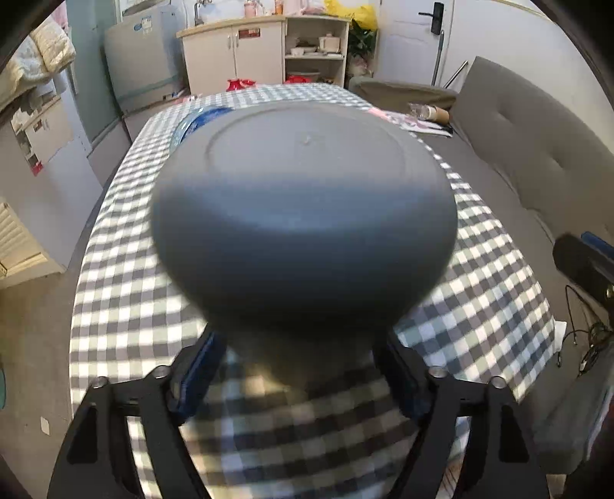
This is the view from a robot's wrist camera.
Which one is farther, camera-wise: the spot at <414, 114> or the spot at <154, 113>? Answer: spot at <154, 113>
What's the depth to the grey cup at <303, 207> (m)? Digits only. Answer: 0.036
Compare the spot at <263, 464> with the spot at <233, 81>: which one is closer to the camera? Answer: spot at <263, 464>
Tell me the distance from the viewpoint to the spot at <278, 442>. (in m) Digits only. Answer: 0.088
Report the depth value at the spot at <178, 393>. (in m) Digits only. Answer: 0.063
